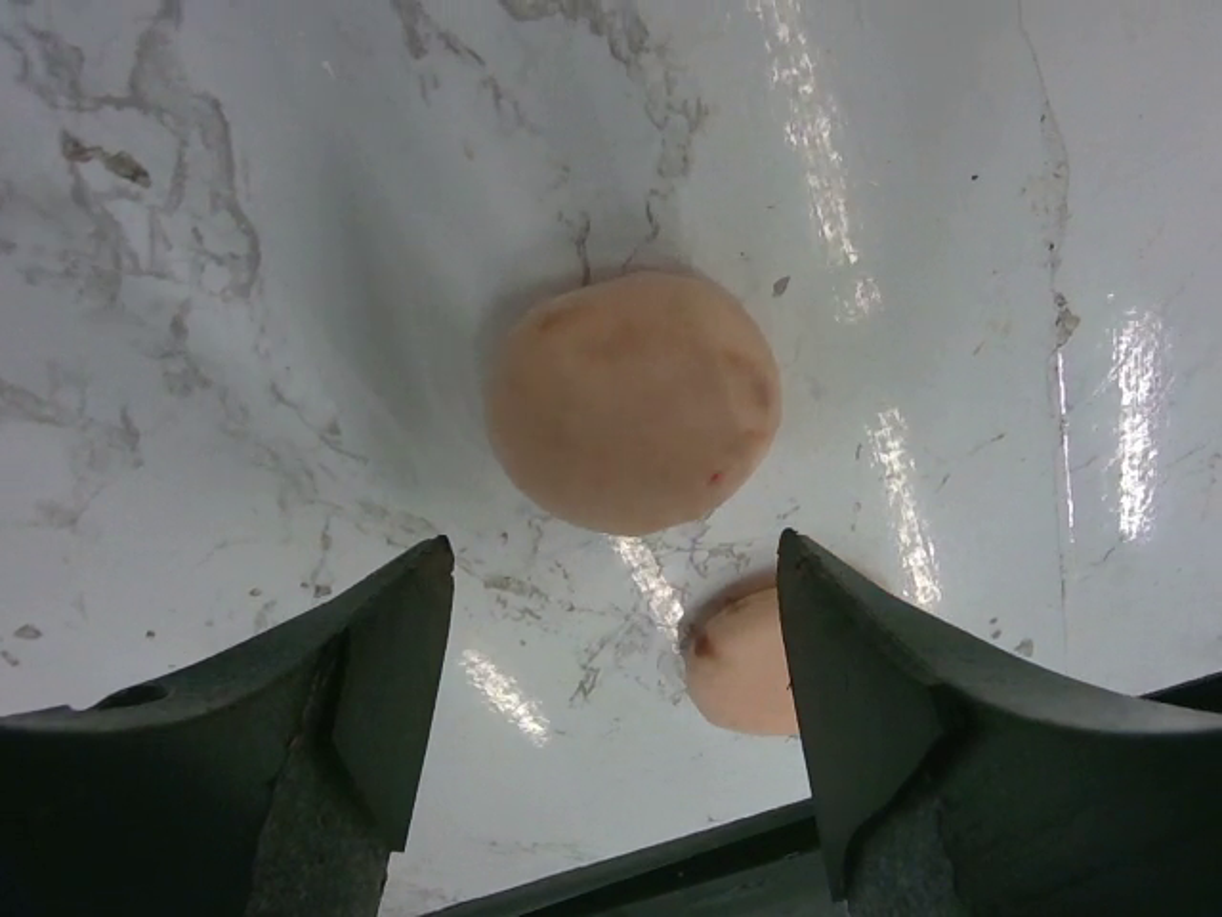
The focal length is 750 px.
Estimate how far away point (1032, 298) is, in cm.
15.2
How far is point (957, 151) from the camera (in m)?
0.132
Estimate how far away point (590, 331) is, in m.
0.135
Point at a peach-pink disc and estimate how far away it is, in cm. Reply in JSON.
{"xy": [631, 398], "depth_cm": 14.0}
